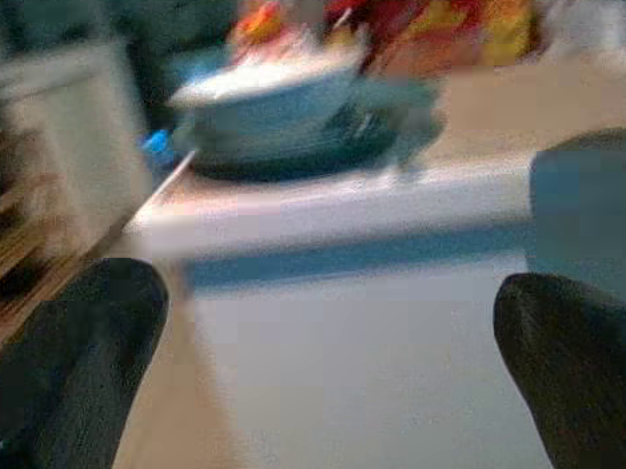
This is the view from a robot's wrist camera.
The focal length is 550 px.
Query: Depth to the spot at <60, 421>, please.
Result: about 2.4 in
Query: At what distance from the camera does the spot at <279, 242> appear?
Result: about 15.2 in
Query: What's the distance to the spot at <192, 265> from the camera position?
Result: about 16.1 in
Query: the depth at the spot at <244, 438>?
Result: about 19.4 in
Query: what is distance of the spot at <152, 332> to the camera
Result: about 3.7 in
Query: Which one is closer up, the spot at <366, 146> or the spot at <426, 54>?
Result: the spot at <366, 146>
Query: In the actual world, the spot at <279, 242> is how far from the spot at <244, 438>?
Result: about 8.4 in
